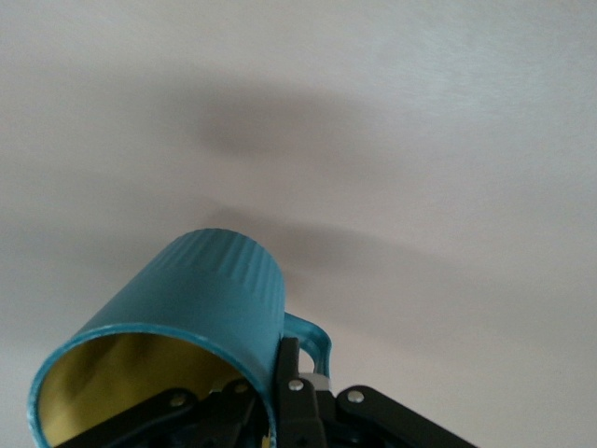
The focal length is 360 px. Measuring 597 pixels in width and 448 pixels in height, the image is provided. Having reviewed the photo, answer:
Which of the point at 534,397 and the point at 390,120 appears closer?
the point at 390,120

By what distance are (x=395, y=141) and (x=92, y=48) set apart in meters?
0.206

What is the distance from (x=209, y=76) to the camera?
231mm

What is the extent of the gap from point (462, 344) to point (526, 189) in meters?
0.128

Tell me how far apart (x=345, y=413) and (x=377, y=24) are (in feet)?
0.674

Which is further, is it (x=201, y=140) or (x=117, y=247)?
(x=117, y=247)

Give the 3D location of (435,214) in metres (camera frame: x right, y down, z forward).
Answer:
(0.092, -0.008, 0.247)

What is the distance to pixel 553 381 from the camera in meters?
0.284

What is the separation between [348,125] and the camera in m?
0.233

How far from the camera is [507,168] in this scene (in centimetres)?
23.1

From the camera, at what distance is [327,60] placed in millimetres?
220

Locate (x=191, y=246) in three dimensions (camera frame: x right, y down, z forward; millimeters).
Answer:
(-49, 10, 164)

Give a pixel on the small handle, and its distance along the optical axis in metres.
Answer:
[308,341], 0.192 metres

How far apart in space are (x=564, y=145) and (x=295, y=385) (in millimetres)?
222

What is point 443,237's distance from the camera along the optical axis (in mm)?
252

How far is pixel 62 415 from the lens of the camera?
13.4 centimetres

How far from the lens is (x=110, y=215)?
0.273 m

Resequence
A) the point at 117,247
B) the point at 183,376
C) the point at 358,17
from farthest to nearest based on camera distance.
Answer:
the point at 117,247 > the point at 358,17 > the point at 183,376
